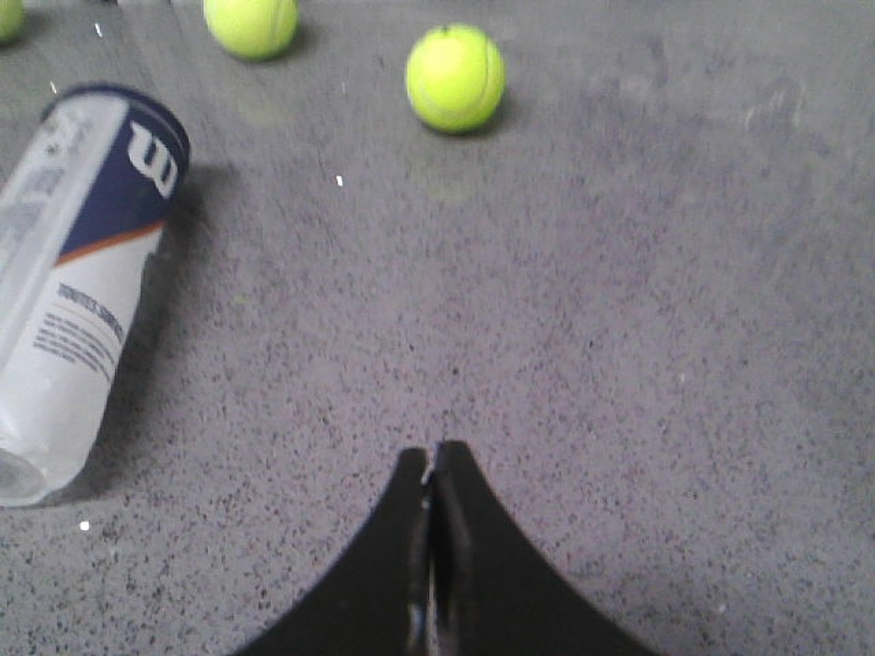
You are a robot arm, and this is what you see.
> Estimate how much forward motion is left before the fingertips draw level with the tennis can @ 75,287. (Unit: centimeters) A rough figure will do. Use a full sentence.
For the fingertips to be even with the tennis can @ 75,287, the arm must advance 18 centimeters.
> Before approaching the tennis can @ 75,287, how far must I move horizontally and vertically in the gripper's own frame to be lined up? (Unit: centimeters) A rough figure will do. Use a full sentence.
Move the gripper 16 centimeters to the left and 2 centimeters down.
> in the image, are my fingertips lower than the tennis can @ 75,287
Yes.
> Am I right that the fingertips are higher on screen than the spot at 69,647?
Yes.
